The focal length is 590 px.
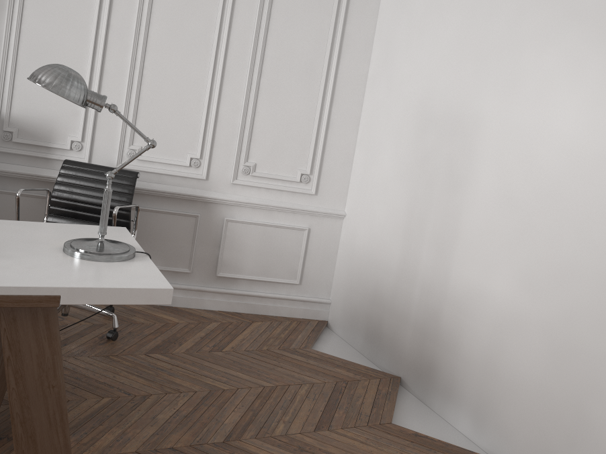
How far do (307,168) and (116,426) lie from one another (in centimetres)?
212

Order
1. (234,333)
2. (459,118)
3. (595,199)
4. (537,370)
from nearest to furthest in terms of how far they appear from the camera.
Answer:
(595,199) → (537,370) → (459,118) → (234,333)

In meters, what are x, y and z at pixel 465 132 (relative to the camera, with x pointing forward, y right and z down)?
(3.18, 0.88, -0.51)

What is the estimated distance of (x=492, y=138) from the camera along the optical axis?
3003mm

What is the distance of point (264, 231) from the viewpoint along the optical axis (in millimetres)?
4124

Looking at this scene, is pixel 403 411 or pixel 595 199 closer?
pixel 595 199

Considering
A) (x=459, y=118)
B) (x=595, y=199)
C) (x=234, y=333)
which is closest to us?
(x=595, y=199)

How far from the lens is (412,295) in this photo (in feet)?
11.5

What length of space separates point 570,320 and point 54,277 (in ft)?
6.74

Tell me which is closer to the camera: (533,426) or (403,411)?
(533,426)

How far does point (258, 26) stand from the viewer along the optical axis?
3.83 metres

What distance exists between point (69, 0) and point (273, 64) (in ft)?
4.38

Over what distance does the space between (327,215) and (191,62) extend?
54.7 inches

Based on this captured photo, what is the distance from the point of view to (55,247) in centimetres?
231

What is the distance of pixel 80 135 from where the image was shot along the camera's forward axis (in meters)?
3.76

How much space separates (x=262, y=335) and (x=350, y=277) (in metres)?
0.72

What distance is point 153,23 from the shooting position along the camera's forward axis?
12.2ft

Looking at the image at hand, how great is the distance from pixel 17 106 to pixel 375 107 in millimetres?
2295

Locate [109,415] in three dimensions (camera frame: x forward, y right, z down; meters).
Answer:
(2.65, -0.83, 0.81)

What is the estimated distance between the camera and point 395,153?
3721 millimetres

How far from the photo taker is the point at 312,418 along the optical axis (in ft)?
9.60

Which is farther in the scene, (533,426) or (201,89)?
(201,89)

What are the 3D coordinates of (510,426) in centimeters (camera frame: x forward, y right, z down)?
(284, 96, 91)
